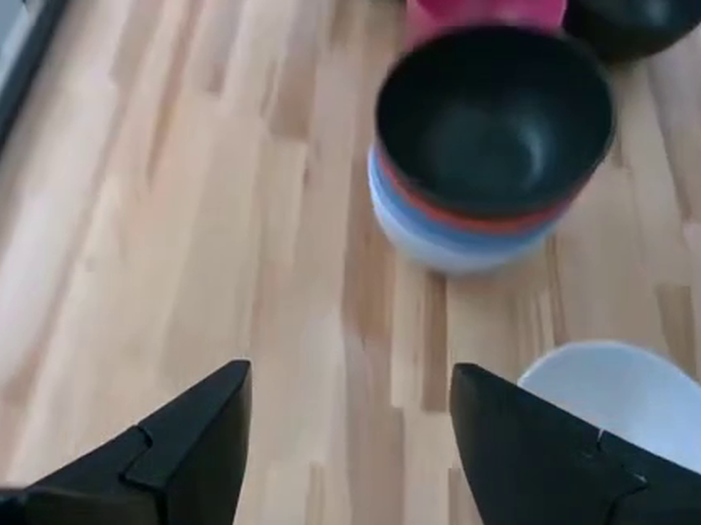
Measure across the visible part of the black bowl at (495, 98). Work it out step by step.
Real size ≈ 15.4 cm
Edge pixels: (376, 121), (613, 121)
Size in pixels = 613 - 376 = 237 px
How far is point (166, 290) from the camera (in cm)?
43.1
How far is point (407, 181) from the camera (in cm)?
33.5
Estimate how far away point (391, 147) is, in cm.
39.2
